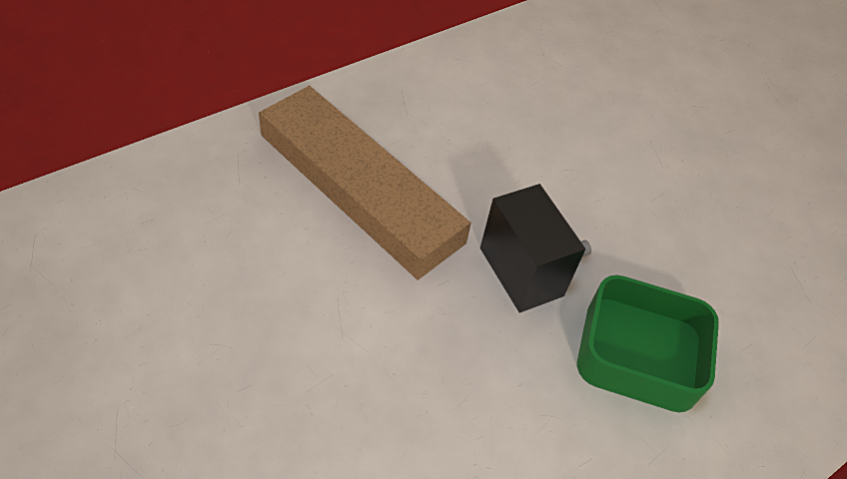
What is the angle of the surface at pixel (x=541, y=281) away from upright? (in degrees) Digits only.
0
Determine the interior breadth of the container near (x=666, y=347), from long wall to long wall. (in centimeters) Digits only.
7.4
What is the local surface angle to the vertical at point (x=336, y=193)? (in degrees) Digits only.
0
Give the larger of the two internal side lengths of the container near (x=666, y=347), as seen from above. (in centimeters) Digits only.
8.4
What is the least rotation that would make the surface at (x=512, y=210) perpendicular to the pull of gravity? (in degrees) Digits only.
0
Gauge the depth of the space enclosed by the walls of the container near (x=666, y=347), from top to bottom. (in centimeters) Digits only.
3.0
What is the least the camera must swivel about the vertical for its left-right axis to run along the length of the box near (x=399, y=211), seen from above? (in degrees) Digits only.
46
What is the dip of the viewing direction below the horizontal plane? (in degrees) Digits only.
53
